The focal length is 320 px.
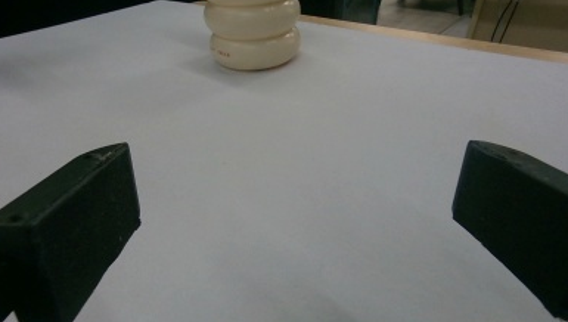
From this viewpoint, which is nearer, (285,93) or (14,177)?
(14,177)

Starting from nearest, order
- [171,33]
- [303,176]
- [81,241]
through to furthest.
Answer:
[81,241] < [303,176] < [171,33]

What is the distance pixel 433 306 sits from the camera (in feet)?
0.449

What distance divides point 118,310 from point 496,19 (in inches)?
62.71

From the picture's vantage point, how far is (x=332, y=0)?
1.524 metres

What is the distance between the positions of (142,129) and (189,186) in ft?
0.300

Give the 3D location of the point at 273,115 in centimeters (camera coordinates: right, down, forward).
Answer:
(-0.9, -3.8, 26.8)

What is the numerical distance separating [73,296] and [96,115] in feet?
0.864

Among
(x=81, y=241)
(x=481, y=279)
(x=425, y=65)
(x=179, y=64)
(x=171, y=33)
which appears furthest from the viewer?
(x=171, y=33)

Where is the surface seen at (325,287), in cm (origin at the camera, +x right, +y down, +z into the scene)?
(1.9, 5.7, 14.6)

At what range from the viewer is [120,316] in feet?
0.453

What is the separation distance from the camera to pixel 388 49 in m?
0.376

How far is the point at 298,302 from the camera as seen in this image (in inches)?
5.55

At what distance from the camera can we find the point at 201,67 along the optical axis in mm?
361

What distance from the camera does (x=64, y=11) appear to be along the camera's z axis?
2.399 ft

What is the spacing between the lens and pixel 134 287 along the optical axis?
149 millimetres

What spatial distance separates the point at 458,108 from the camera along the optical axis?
26.3 cm

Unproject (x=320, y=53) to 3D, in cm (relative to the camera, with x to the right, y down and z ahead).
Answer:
(4.3, -12.5, 37.6)

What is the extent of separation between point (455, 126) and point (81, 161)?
0.245 meters

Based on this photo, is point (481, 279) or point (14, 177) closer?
point (481, 279)

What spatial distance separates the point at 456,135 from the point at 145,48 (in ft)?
1.283

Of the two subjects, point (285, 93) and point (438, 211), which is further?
point (285, 93)

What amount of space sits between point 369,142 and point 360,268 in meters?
0.104
